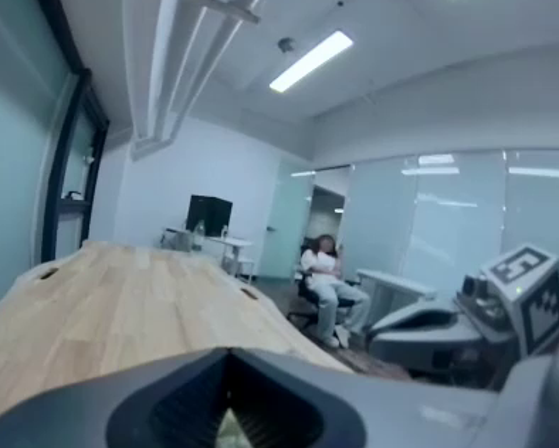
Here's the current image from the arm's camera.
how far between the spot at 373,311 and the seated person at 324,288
Approximately 1.23 meters.
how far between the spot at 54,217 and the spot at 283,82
Approximately 2.91 meters.
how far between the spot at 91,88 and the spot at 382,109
Approximately 3.94 meters.
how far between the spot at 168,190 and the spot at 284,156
Approximately 2.31 meters.
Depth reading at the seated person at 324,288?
Approximately 2.21 meters.
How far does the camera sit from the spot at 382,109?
Approximately 3.41 meters.
